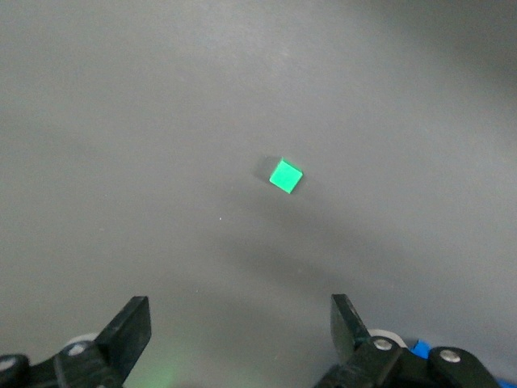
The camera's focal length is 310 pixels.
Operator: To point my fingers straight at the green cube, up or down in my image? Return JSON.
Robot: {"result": "up"}
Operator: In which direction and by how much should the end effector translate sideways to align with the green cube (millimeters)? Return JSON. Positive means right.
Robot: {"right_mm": 47}
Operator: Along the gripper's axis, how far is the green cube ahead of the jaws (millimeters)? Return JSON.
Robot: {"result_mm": 303}
